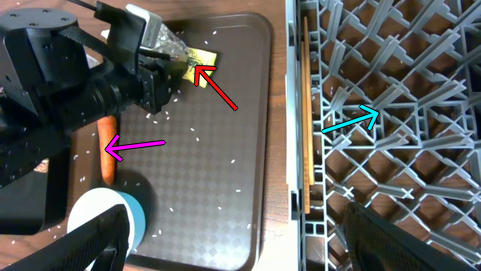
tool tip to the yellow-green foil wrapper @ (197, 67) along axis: 13 inches
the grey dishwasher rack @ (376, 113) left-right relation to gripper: right
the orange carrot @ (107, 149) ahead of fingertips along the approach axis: 11 inches
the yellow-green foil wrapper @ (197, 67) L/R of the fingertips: left
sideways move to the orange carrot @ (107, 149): left by 9 inches
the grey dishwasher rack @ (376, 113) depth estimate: 13 inches
